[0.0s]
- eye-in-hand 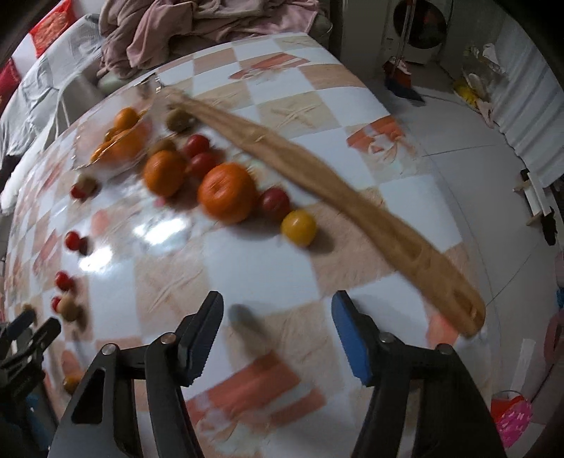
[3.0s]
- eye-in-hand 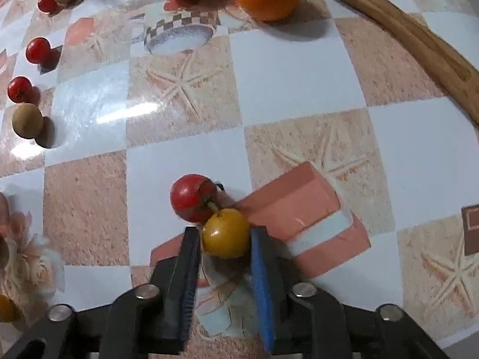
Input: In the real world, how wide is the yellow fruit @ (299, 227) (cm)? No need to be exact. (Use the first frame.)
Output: 2
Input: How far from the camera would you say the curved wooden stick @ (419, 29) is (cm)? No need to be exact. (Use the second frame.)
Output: 13
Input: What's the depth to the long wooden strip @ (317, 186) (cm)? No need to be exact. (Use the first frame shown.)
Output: 14
